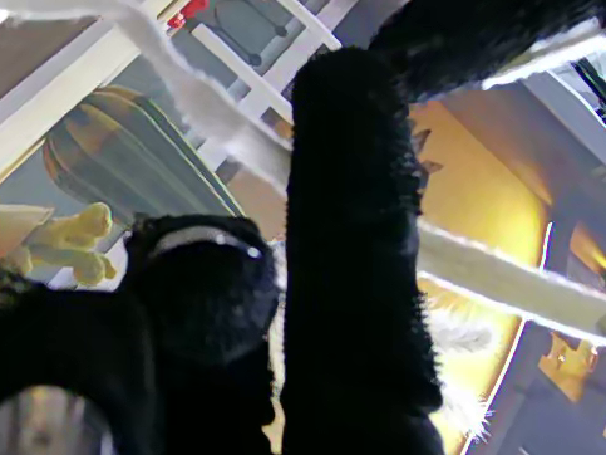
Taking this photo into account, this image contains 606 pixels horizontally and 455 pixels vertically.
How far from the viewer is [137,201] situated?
21.76 inches

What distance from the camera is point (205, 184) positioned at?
1.960 feet

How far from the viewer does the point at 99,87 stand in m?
0.556

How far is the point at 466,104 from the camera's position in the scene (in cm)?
80.8
